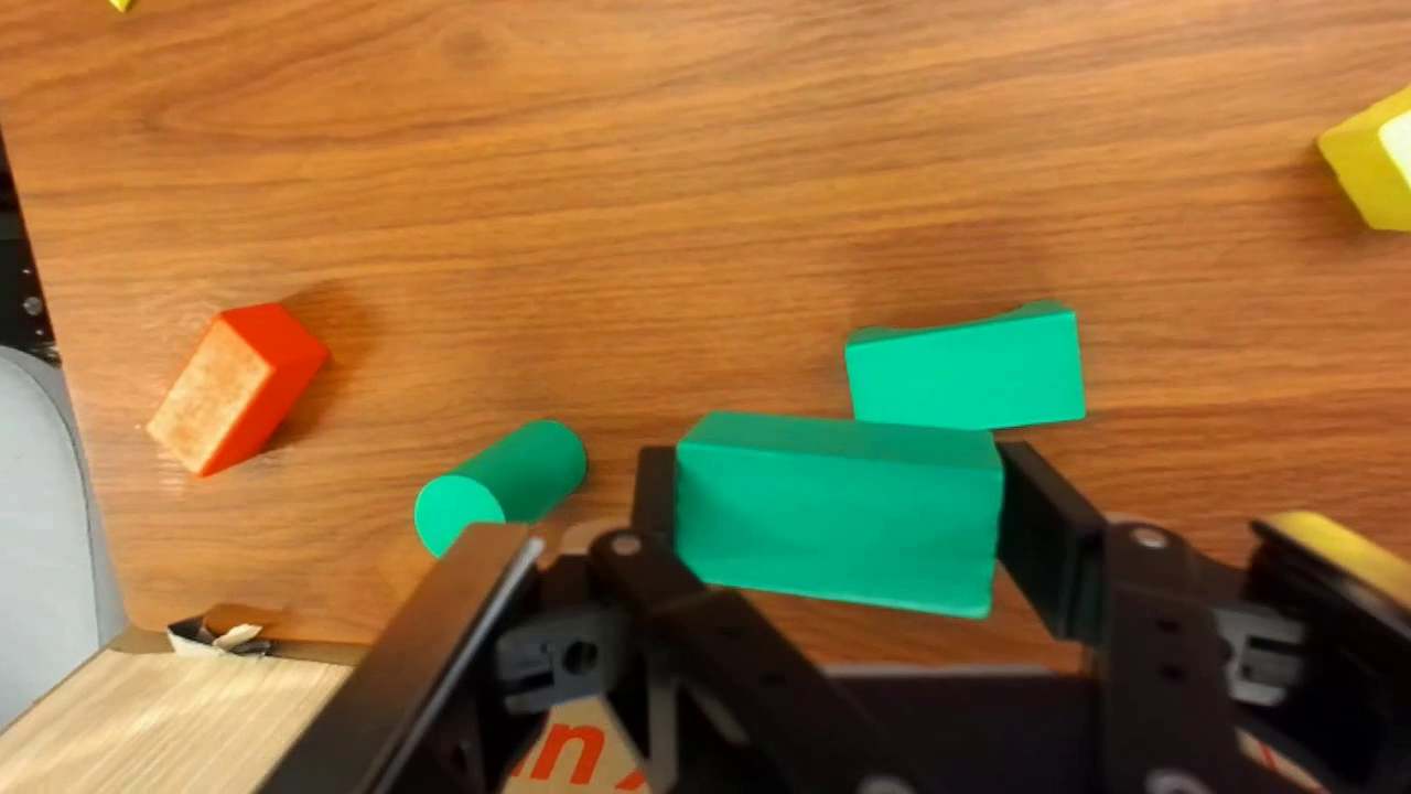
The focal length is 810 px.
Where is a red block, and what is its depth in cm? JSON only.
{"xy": [257, 360], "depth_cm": 28.8}
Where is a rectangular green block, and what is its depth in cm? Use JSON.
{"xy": [835, 508], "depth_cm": 16.5}
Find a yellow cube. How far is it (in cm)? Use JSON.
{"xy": [1364, 147], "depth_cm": 21.2}
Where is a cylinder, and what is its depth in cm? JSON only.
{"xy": [512, 483], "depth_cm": 24.9}
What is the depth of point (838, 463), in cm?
16.3
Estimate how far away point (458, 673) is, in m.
0.092
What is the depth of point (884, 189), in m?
0.261
